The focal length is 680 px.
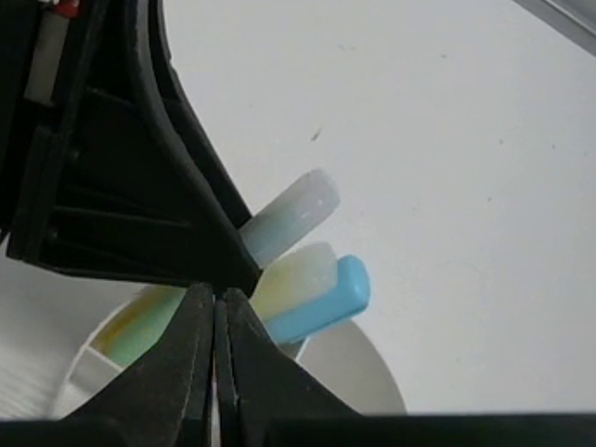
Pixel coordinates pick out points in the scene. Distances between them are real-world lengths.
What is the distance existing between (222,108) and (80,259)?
21.4 cm

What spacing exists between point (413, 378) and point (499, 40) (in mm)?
278

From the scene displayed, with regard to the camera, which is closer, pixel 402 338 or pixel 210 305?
pixel 210 305

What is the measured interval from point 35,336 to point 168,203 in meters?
0.155

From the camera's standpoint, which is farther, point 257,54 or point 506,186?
point 506,186

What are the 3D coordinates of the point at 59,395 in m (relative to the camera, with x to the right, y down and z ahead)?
(-0.113, 0.082, 0.315)

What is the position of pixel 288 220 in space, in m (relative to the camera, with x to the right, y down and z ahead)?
(-0.004, -0.001, 0.243)

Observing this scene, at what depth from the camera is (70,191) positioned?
210 millimetres

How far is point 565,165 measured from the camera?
0.519 m

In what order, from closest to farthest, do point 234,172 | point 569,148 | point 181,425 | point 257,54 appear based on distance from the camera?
point 181,425
point 234,172
point 257,54
point 569,148

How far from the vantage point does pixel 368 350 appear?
29.6cm

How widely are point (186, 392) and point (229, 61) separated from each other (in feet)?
1.196

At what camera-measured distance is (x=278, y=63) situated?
17.50 inches

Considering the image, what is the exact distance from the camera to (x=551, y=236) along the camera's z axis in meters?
0.490

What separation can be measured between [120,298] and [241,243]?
141 millimetres

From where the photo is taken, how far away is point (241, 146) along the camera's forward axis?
0.413 meters

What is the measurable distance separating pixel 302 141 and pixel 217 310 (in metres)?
0.312

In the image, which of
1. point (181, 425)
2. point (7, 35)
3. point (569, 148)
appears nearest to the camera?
point (181, 425)

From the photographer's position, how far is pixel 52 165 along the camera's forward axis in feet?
0.643

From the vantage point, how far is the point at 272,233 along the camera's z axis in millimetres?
245

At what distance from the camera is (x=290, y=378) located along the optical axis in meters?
0.095

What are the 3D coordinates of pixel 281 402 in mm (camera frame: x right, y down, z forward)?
(-2, 22, 86)

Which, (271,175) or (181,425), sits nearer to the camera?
(181,425)
